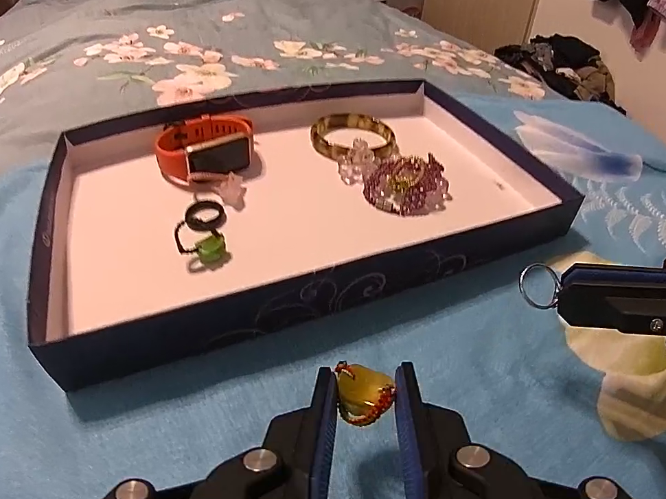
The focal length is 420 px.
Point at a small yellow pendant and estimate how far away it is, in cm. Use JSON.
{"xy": [364, 389], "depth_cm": 12.3}
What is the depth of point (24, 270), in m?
0.17
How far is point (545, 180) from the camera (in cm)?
26.3
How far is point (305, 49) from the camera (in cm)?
78.5
